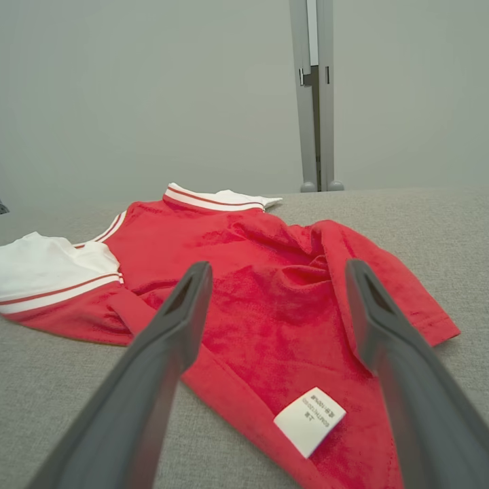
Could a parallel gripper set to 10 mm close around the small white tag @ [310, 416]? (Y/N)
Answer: N
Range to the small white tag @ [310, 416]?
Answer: 180 mm
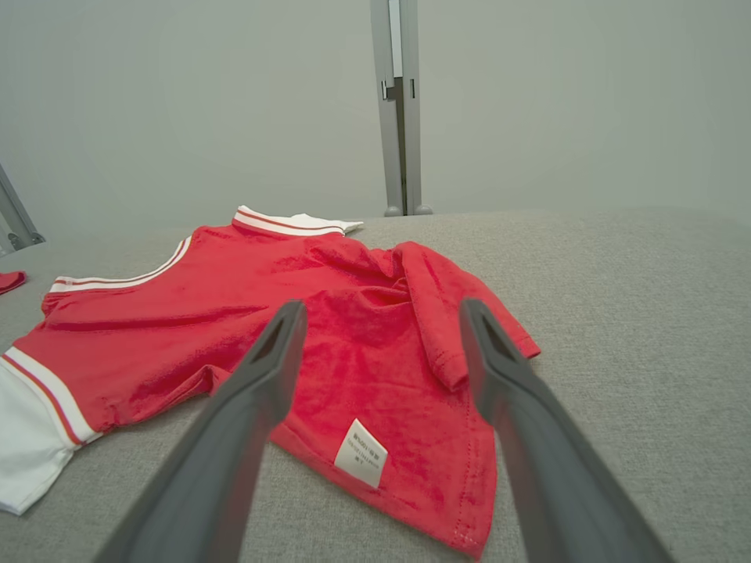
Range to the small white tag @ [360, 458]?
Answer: 194 mm
